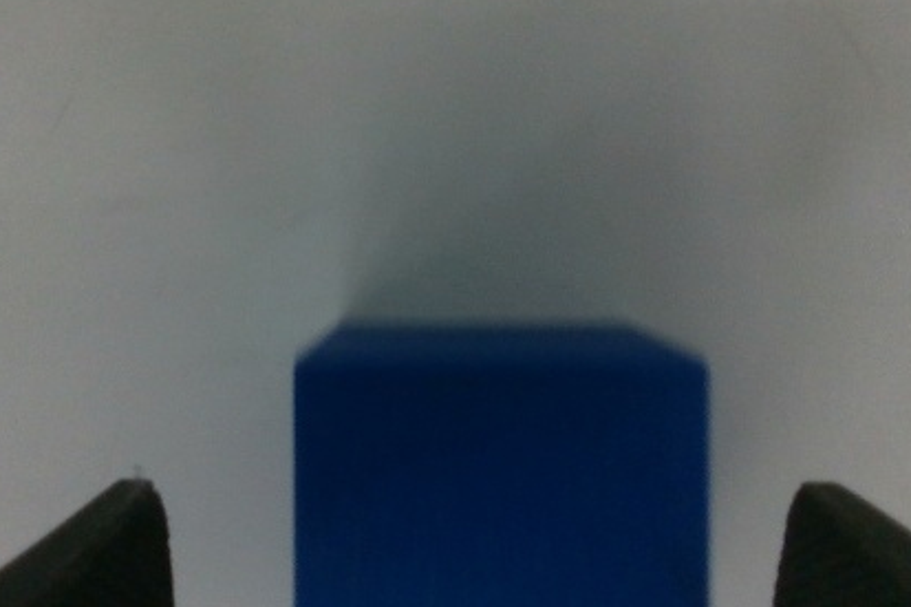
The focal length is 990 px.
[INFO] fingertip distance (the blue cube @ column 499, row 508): 0.01 meters
